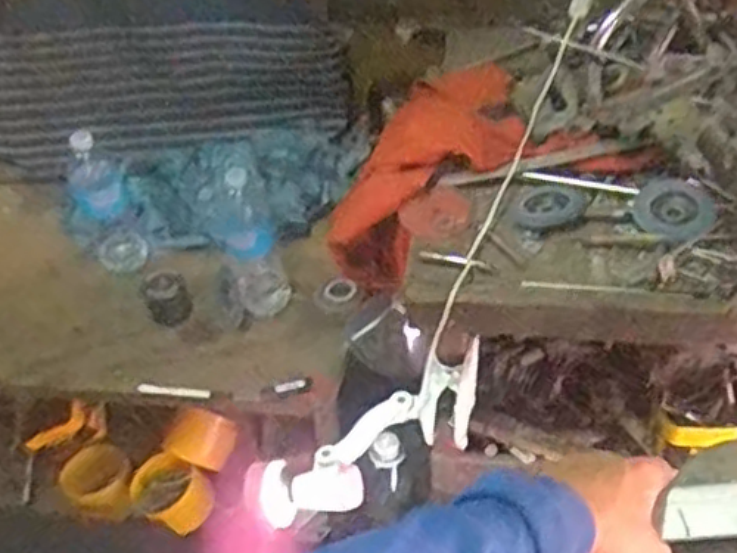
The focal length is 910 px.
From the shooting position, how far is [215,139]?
1577 millimetres

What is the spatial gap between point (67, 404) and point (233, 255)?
15.97 inches

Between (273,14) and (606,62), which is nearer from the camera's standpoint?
(606,62)

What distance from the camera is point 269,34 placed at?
5.066 ft

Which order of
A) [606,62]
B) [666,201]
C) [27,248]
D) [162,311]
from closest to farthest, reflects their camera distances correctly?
1. [666,201]
2. [606,62]
3. [162,311]
4. [27,248]

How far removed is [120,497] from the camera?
1480 mm

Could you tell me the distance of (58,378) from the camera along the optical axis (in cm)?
142.6

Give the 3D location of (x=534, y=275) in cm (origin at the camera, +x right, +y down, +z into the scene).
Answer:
(18.4, -0.2, 99.4)

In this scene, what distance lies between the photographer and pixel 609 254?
39.18 inches

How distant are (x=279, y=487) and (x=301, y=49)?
0.823m

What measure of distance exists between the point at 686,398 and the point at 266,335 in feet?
2.000

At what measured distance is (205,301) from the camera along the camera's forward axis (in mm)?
1419

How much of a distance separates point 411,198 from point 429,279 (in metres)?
0.133

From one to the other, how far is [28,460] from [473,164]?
93.0cm

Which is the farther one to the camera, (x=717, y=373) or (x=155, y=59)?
(x=155, y=59)

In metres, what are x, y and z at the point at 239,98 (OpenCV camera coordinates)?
(-0.216, -0.301, 1.576)

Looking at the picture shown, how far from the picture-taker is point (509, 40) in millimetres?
1322

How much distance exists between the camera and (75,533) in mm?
1501

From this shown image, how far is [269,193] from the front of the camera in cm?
150.5

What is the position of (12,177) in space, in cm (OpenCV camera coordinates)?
(-63.6, -17.5, 169.1)

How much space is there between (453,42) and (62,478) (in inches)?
37.78

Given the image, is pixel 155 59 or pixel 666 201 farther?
pixel 155 59

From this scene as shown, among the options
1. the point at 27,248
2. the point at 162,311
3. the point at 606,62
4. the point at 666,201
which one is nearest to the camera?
the point at 666,201
